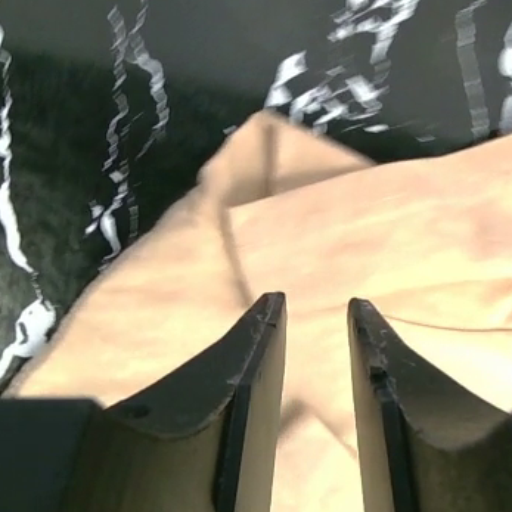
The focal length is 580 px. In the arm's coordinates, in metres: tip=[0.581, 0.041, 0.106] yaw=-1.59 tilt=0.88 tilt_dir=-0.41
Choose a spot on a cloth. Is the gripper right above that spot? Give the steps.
Cloth: pixel (461, 242)
Where the gripper would land: (233, 274)
Gap right in the picture ≈ 0.096 m
Gap up in the picture ≈ 0.012 m
Picture right, in the arm's axes = (cos(yaw), sin(yaw)) = (cos(-1.59), sin(-1.59)) = (-0.019, -1.000)
Picture up, in the arm's axes = (-sin(yaw), cos(yaw)) = (1.000, -0.019)
Move = gap right × picture right + gap up × picture up = 0.096 × (-0.019, -1.000) + 0.012 × (1.000, -0.019) = (0.010, -0.096) m
New position = tip + move = (0.581, 0.041) + (0.010, -0.096) = (0.591, -0.055) m
Distance to move = √(0.010² + (-0.096)²) = 0.097 m
Lined up (within 0.02 m)? 0.097 ≥ 0.02, so no
